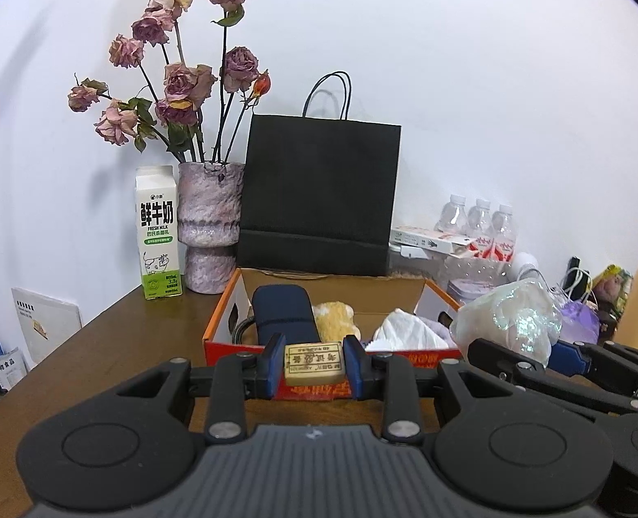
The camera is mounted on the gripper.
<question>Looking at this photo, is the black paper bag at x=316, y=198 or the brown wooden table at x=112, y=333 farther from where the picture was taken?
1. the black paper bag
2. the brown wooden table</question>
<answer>1.</answer>
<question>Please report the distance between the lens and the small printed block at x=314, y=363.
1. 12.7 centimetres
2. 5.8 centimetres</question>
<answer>1.</answer>
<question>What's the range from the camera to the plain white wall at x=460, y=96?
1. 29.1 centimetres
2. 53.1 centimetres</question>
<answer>2.</answer>
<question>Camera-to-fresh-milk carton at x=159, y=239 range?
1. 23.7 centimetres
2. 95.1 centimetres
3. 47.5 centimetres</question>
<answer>3.</answer>
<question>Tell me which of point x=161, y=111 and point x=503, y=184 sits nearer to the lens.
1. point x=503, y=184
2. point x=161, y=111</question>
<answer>2.</answer>
